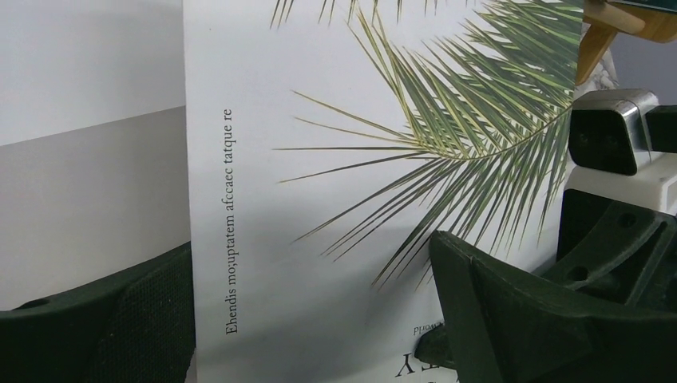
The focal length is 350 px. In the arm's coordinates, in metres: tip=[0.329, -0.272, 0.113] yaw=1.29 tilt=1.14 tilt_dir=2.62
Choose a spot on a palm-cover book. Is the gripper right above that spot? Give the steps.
Palm-cover book: pixel (379, 108)
Going straight down, the gripper lands at: (324, 238)
Error right in the picture: about 0.008 m
Error up in the picture: about 0.048 m
Picture right, in the arm's axes = (cos(yaw), sin(yaw)) = (cos(1.29), sin(1.29)) = (0.277, 0.961)
Picture up, in the arm's axes = (-sin(yaw), cos(yaw)) = (-0.961, 0.277)
Move = error right * picture right + error up * picture up = 0.008 * (0.277, 0.961) + 0.048 * (-0.961, 0.277) = (-0.044, 0.021) m
Goal = tip + move = (0.329, -0.272) + (-0.044, 0.021) = (0.285, -0.251) m
Distance to move = sqrt((-0.044)^2 + 0.021^2) = 0.049 m
Lined up (within 0.02 m)? 0.049 >= 0.02, so no
